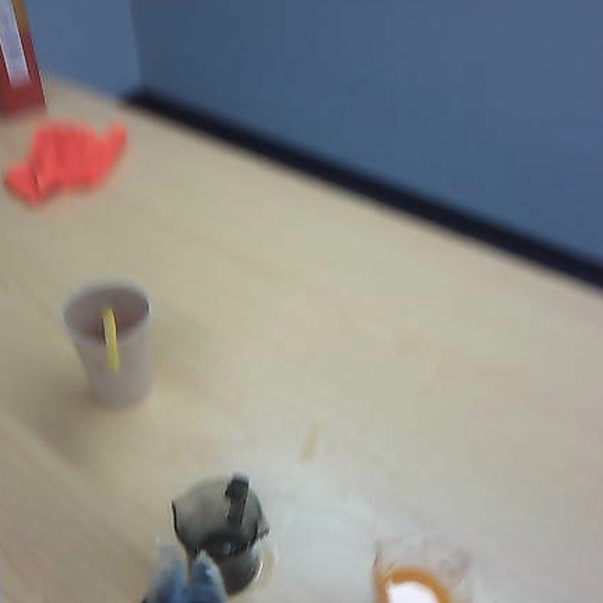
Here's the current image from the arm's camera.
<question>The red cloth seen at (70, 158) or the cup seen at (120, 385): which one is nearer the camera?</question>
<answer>the cup</answer>
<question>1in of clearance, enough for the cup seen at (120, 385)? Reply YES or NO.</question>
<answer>NO</answer>
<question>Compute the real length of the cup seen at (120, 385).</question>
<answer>approximately 10.7cm</answer>
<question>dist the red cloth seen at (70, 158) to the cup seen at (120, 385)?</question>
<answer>approximately 42.9cm</answer>
